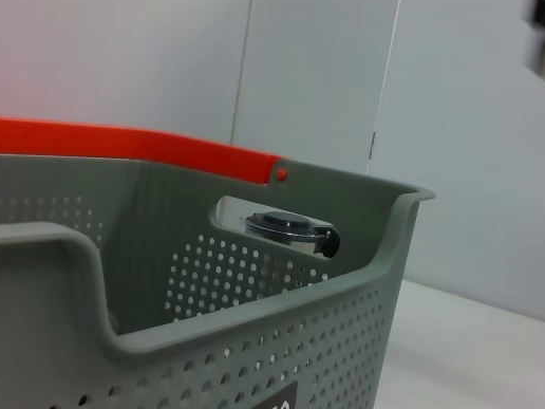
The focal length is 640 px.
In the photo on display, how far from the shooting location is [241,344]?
0.776 feet

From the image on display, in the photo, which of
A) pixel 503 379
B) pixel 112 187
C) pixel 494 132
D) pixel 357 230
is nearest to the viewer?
pixel 357 230

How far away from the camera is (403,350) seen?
654mm

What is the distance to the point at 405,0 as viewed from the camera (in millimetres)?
923

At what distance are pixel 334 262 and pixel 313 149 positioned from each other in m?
0.378

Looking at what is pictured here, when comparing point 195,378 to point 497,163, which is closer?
point 195,378

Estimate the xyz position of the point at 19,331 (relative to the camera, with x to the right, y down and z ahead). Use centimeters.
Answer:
(-6.3, 3.2, 16.1)

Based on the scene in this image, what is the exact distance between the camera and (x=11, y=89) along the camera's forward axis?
1.482 feet

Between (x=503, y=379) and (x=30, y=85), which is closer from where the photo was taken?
(x=30, y=85)

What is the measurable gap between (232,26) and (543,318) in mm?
551

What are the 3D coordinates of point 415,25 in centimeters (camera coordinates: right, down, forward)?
(20.2, -25.2, 91.6)

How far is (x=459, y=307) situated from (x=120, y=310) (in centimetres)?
50.0

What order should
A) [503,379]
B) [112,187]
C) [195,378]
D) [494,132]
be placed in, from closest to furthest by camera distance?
[195,378] < [112,187] < [503,379] < [494,132]

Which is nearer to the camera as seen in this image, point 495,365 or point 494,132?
point 495,365

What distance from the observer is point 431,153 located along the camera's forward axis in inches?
36.09

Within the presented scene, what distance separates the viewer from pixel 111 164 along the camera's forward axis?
48.1 centimetres

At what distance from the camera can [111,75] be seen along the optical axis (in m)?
0.519

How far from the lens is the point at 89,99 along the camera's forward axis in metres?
0.506

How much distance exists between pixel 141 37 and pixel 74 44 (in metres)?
0.066

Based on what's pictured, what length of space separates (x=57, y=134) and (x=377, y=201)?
0.222 meters

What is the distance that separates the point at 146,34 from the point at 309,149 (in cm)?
30.4

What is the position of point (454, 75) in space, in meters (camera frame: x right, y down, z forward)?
(0.250, -0.177, 0.889)

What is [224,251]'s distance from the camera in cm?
48.5
